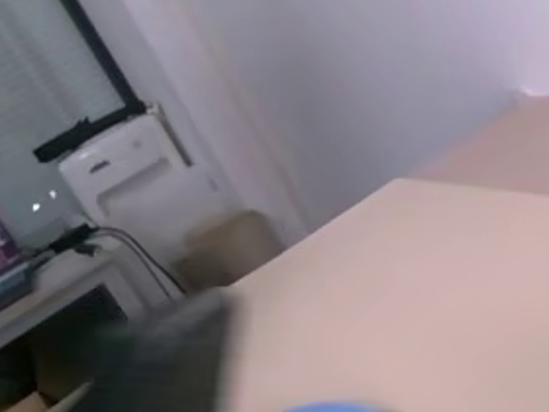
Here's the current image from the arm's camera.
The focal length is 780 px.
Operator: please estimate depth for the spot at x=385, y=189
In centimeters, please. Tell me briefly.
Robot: I'd say 85.7 cm.
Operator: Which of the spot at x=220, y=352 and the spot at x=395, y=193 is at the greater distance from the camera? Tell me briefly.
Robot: My answer is the spot at x=395, y=193.
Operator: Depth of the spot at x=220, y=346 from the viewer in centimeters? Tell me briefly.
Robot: 9.7 cm or so.
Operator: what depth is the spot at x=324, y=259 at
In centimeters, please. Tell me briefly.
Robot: Its depth is about 77.4 cm.
